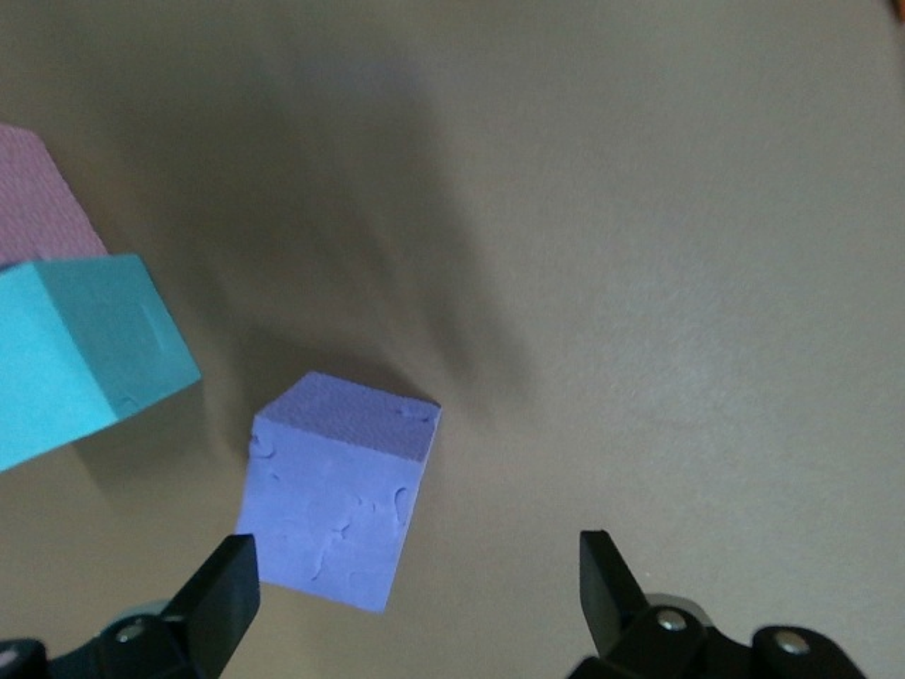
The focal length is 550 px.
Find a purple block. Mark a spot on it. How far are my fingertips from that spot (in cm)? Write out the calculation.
Where the fingertips would meet: at (419, 541), depth ≈ 16.4 cm
Purple block: at (341, 449), depth ≈ 18.5 cm
Forward = object depth − fingertip depth = 18.5 − 16.4 = 2.1 cm
Right of the fingertips ≈ -2.8 cm
Down from the fingertips ≈ -2.3 cm
Distance = √(forward² + right² + down²) = √(2.1² + (-2.8)² + (-2.3)²) = 4.2 cm
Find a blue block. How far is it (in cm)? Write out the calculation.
Position in the image: (92, 347)
Edges: (33, 262), (102, 427)
Span in pixels = √((102 − 33)² + (427 − 262)²) = 179 px
Physical span ≈ 6.0 cm
Depth = focal length × physical span / span in pixels = 550 × 6.0 / 179 = 18.4 cm
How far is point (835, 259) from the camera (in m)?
0.216
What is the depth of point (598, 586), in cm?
12.8
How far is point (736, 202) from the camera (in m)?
0.215
